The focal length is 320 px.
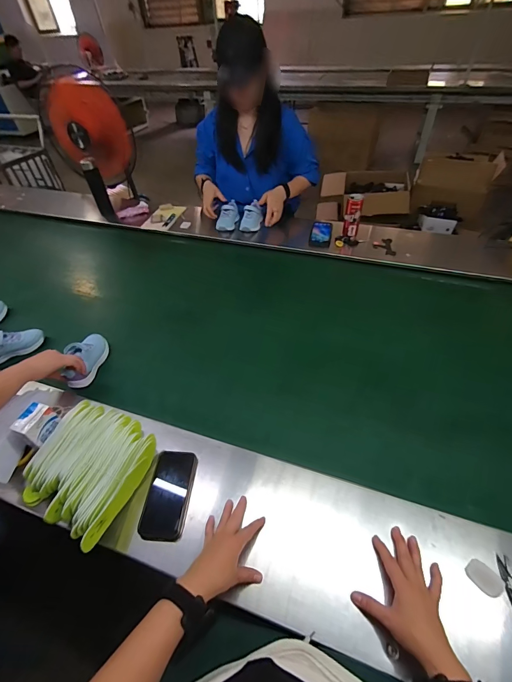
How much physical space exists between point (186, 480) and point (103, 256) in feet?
4.092

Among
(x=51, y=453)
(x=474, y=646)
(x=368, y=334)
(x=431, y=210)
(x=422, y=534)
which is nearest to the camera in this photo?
(x=474, y=646)

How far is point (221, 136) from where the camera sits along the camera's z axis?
128.7cm

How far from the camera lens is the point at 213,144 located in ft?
4.436

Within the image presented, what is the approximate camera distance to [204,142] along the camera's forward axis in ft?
4.481

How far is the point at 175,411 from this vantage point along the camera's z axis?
0.746 m

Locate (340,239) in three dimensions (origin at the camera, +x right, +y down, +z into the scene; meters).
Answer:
(0.323, -0.387, 1.213)

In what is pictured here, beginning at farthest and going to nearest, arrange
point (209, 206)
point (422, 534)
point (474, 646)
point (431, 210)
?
1. point (431, 210)
2. point (209, 206)
3. point (422, 534)
4. point (474, 646)

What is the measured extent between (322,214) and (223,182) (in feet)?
4.572

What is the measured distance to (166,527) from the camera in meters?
0.567

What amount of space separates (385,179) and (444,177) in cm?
38.7

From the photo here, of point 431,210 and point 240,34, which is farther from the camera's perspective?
point 431,210

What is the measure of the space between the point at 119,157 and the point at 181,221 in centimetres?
74.6

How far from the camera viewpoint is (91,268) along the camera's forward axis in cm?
145.6

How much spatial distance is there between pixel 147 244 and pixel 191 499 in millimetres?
1171

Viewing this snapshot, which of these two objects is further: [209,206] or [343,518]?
[209,206]

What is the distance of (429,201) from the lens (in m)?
2.279

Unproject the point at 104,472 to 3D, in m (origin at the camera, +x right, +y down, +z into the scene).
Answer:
(-0.269, 0.234, 0.565)

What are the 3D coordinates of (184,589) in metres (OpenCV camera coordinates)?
(-0.092, 0.319, 0.410)

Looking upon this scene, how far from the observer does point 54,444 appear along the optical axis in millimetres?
630

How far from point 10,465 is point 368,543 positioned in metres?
0.689

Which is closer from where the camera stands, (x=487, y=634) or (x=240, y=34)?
(x=487, y=634)

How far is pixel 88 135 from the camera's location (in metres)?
1.589
